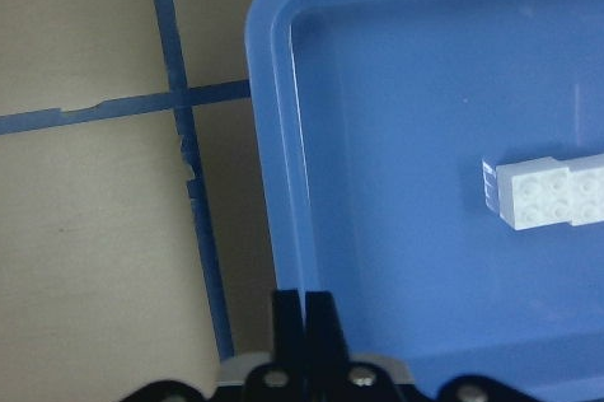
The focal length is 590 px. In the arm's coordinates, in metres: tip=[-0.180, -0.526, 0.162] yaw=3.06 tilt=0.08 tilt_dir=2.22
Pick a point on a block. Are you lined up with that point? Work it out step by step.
Block: pixel (533, 187)
Spot straight below the gripper: (266, 181)
Error right in the image ≈ 0.143 m
Error up in the image ≈ -0.011 m
Image right, in the arm's axes = (cos(yaw), sin(yaw)) = (cos(3.06), sin(3.06)) = (-0.997, 0.082)
Image up, in the arm's axes = (-sin(yaw), cos(yaw)) = (-0.082, -0.997)
Move = error right × image right + error up × image up = 0.143 × (-0.997, 0.082) + (-0.011) × (-0.082, -0.997) = (-0.142, 0.023) m
Target = tip + move = (-0.180, -0.526) + (-0.142, 0.023) = (-0.322, -0.503) m
Distance to move = √((-0.142)² + 0.023²) = 0.144 m
Lined up (within 0.02 m)? 0.144 ≥ 0.02, so no
